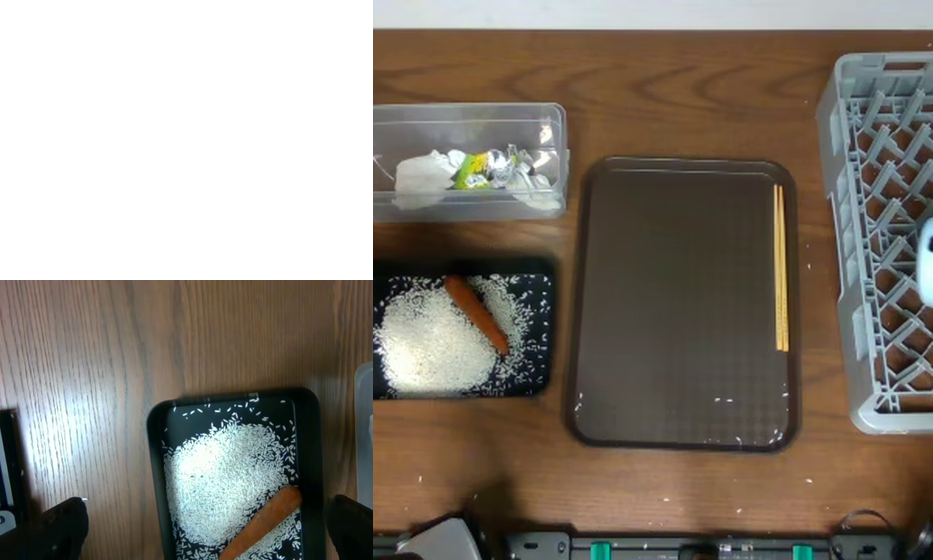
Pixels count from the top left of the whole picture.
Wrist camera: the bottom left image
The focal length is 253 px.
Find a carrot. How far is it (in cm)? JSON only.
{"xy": [265, 519], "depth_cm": 30.2}
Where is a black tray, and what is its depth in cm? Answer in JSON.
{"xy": [155, 474], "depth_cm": 29.8}
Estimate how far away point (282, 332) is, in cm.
30.2
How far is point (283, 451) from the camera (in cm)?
31.7
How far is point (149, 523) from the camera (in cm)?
31.1
